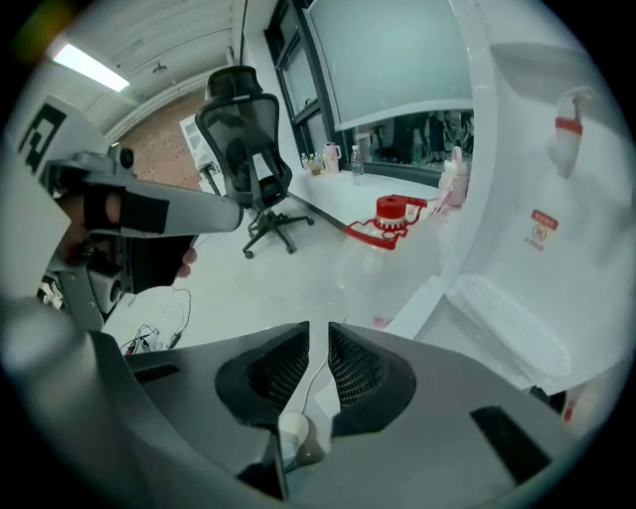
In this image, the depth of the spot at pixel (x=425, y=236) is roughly twenty-nine centimetres.
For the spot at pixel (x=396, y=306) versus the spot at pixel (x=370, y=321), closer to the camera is the spot at pixel (x=396, y=306).
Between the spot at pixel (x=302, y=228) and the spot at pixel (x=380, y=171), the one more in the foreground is the spot at pixel (x=380, y=171).
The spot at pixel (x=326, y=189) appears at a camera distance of one hundred eleven centimetres.
